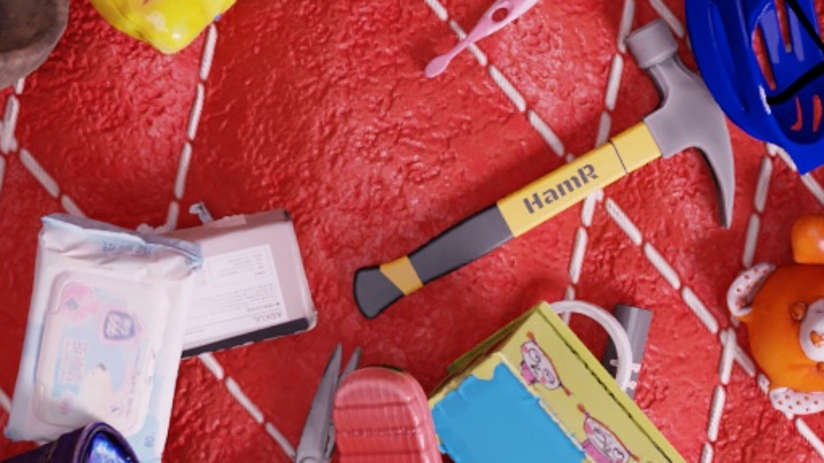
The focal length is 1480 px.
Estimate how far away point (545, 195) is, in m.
1.133
